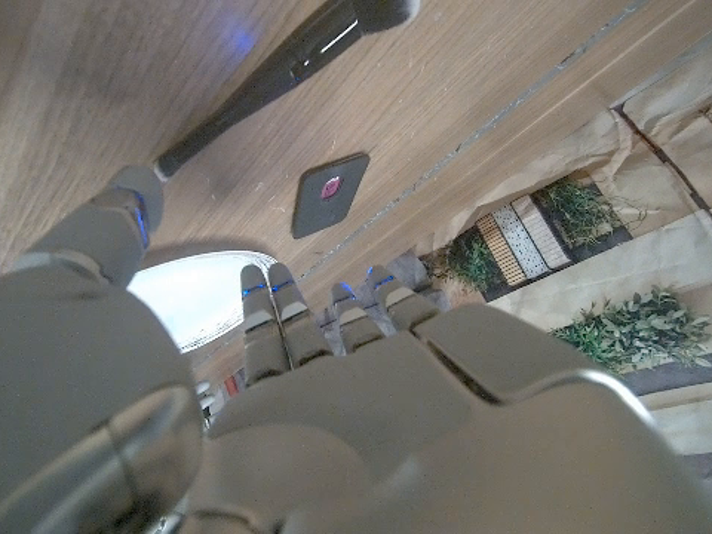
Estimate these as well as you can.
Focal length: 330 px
Q1. What's the range from the camera to the surface at (x=666, y=217)? Reply in plain English.
A1. In camera coordinates, the surface at (x=666, y=217) has a depth of 51.8cm.

Q2. I need to know which is nearer the camera, the surface at (x=236, y=242) or the surface at (x=662, y=378). Reply in plain English.
A2. The surface at (x=236, y=242) and the surface at (x=662, y=378) differ in depth, and the closer of them is the surface at (x=236, y=242).

Q3. Tell me the distance between the camera and the surface at (x=393, y=126). Reply in plain English.
A3. Looking through the camera, the surface at (x=393, y=126) is about 27.6cm away.

Q4. What distance is the surface at (x=101, y=183) from the camera at? Reply in plain English.
A4. From the lens, the surface at (x=101, y=183) is about 16.1cm away.

Q5. How far into the scene is the dark card holder located at (x=331, y=193), counting from the camera? Reply in plain English.
A5. Measured from the camera, the dark card holder located at (x=331, y=193) is 30.5cm away.

Q6. distance camera the surface at (x=338, y=276)
Reply in plain English.
A6. The camera sees the surface at (x=338, y=276) at a depth of 57.9cm.

